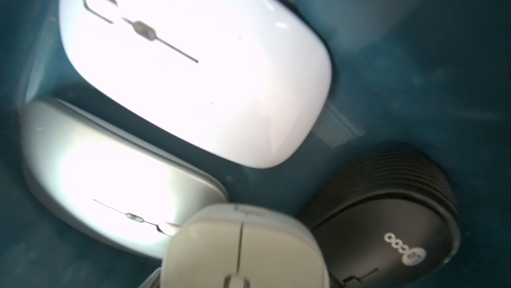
**Hit the silver mouse near (95, 175) sideways toward the nearest side edge of the frame. Which way is that, right or left?
A. left
B. right**
A. left

**If the silver mouse near (95, 175) rolls and bumps the black mouse near (384, 236), does the black mouse near (384, 236) get pushed right or left as the camera sees it?
A. right
B. left**
A. right

